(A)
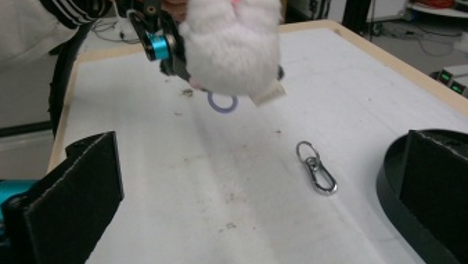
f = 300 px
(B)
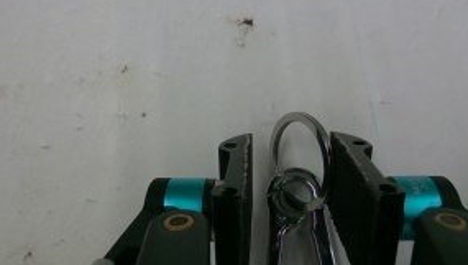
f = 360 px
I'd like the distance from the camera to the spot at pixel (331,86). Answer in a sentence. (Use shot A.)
It's about 18.2 inches away.
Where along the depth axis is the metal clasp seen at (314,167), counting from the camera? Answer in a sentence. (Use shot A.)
The depth is 12.6 inches.
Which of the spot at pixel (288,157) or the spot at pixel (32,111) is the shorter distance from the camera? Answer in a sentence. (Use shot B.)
The spot at pixel (288,157) is in front.
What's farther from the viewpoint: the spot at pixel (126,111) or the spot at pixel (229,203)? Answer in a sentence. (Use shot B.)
I think the spot at pixel (126,111).
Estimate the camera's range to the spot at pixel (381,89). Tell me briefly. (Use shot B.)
4.9 inches or so.
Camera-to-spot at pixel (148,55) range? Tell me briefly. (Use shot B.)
Roughly 5.6 inches.
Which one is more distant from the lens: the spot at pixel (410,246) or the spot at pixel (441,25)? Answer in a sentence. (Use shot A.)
The spot at pixel (441,25) is further away.
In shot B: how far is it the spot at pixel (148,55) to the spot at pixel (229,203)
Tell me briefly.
Close to 3.5 inches.
